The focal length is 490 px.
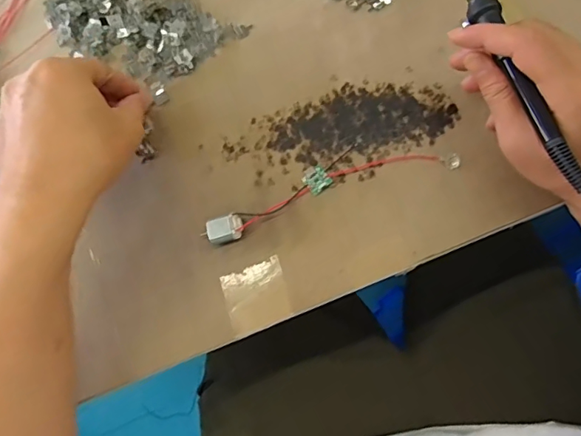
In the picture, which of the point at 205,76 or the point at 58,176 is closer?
the point at 58,176

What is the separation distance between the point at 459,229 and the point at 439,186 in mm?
35

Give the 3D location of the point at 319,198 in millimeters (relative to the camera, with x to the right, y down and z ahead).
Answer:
(23, -17, 375)

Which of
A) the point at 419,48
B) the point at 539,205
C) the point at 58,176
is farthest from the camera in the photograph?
the point at 419,48

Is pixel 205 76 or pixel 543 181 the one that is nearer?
pixel 543 181

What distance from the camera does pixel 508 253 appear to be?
1.736ft

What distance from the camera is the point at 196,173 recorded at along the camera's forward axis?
392 millimetres

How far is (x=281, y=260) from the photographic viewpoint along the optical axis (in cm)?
37.4

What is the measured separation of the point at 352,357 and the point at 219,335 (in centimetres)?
19.2

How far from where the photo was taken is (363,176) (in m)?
0.37

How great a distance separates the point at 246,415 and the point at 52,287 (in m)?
0.28

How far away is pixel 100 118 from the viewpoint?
0.32 meters

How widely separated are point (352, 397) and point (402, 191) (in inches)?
9.14

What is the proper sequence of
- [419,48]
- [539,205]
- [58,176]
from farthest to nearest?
[419,48], [539,205], [58,176]

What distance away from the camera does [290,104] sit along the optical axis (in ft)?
1.28

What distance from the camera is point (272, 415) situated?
505mm

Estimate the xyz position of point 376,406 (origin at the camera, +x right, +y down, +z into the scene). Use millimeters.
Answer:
(84, 175, 492)

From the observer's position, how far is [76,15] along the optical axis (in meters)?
0.42

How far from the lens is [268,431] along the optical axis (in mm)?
500

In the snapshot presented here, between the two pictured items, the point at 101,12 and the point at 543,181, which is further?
the point at 101,12

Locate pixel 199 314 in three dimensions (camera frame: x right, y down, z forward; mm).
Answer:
(-64, 67, 375)

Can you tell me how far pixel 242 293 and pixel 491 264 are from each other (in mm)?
302

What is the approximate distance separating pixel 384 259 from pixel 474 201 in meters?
0.08
